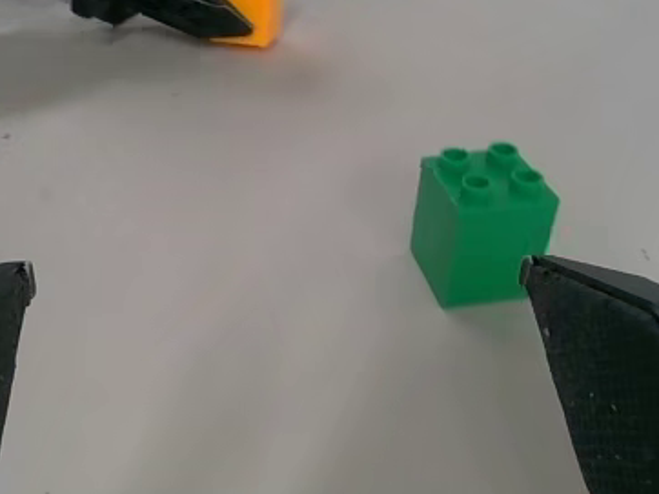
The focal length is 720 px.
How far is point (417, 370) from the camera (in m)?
0.21
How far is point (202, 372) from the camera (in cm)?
21.1
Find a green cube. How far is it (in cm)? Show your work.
Pixel: (485, 223)
Opposite edges: (476, 150), (494, 304)
Apparent size = √((494 − 476)² + (304 − 150)²) = 155 px
True size ≈ 5.0 cm
Depth = focal length × true size / apparent size = 720 × 5.0 / 155 = 23.2 cm
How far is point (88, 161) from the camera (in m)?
0.31
